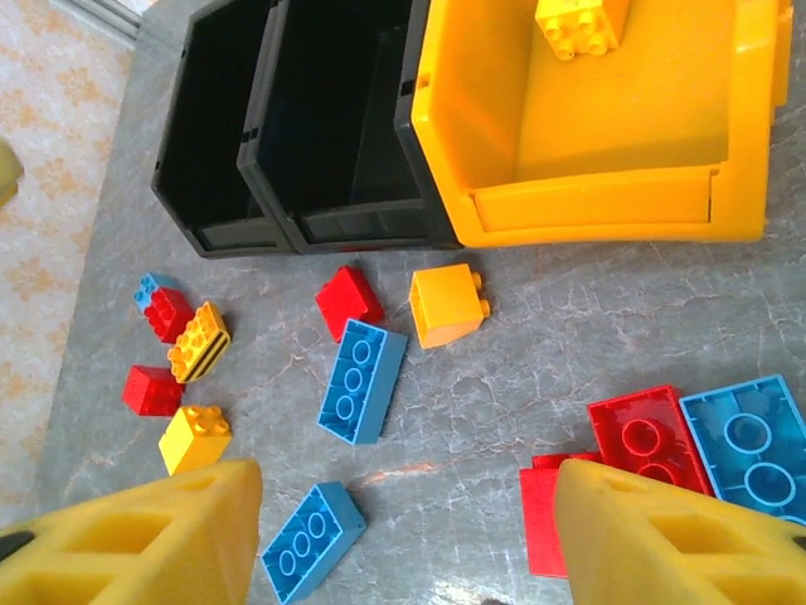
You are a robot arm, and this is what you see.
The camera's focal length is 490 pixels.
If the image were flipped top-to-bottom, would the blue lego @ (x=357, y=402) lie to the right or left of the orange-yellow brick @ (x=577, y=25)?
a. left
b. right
a
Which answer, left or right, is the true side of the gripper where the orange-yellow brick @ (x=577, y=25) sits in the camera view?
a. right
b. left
a
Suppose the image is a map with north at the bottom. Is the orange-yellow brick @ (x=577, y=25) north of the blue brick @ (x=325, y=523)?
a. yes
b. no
b
